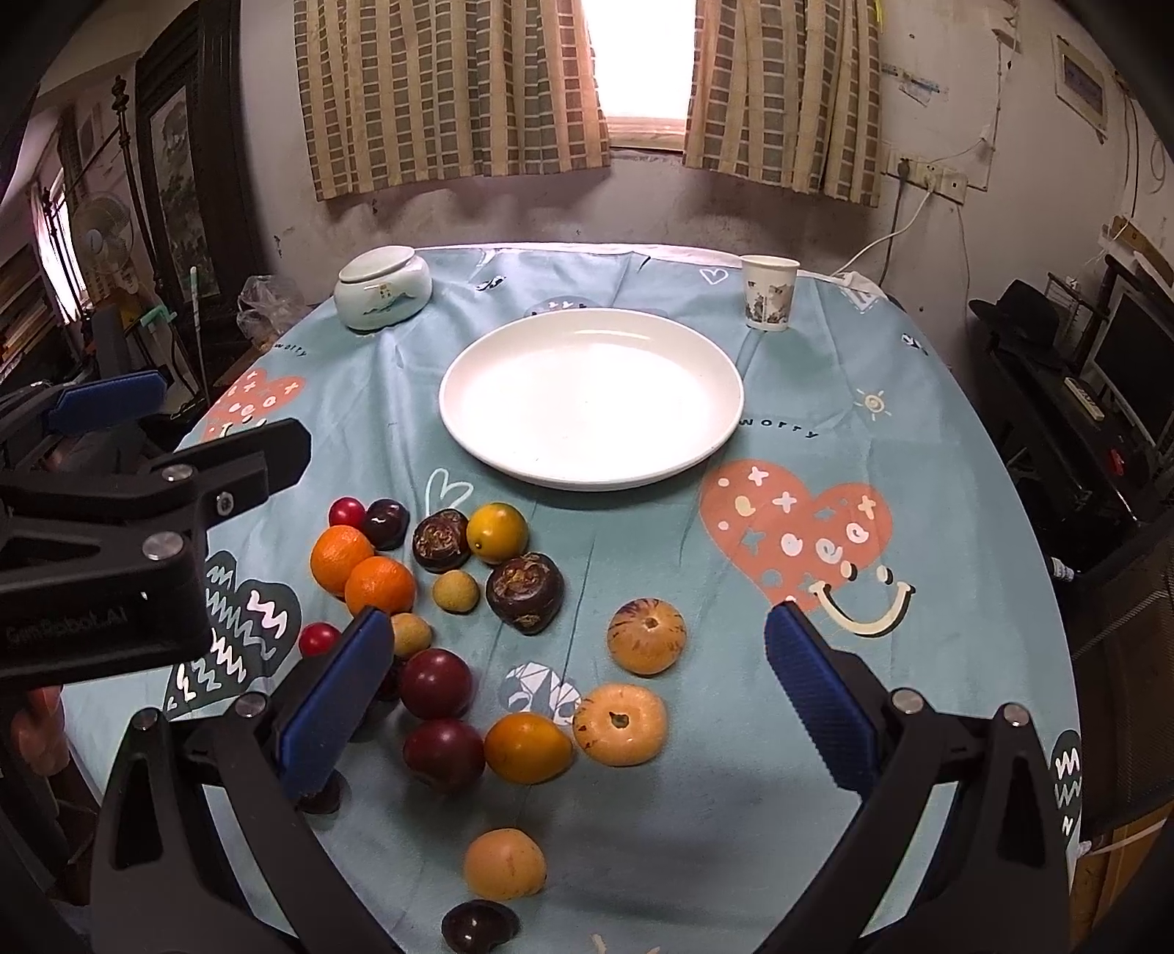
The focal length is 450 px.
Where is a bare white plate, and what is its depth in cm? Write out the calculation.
Location: (591, 397)
Endpoints: (439, 399), (744, 399)
Span in the image = 744 - 439 = 305 px
Real span ~ 24.7 cm
Depth = focal length * real span / span in the image = 450 * 24.7 / 305 = 36.4 cm
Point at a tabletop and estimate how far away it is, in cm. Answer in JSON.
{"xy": [918, 661], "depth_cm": 20.9}
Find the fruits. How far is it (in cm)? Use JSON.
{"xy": [450, 602], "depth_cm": 25.2}
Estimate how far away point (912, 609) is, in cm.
23.4
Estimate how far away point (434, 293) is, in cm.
56.9
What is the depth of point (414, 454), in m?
0.354
